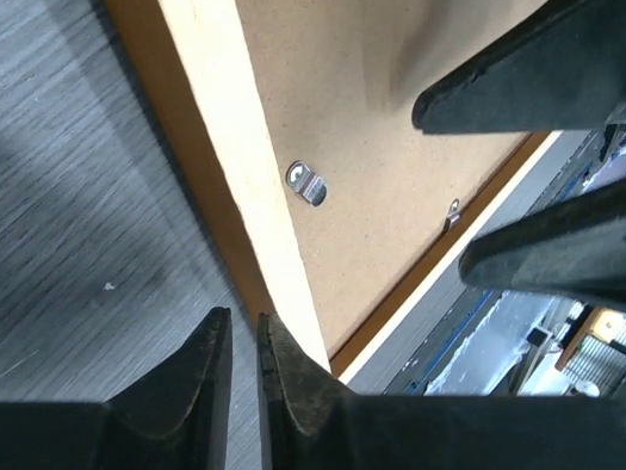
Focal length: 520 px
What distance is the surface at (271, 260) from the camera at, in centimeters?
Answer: around 14.2 cm
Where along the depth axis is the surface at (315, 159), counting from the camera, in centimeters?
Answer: around 15.9 cm
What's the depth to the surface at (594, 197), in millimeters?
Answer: around 122 mm
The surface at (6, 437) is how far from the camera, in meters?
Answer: around 0.030 m
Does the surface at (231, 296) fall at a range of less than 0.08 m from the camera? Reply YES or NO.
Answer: NO
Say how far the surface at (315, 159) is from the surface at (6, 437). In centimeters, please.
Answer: around 13.5 cm
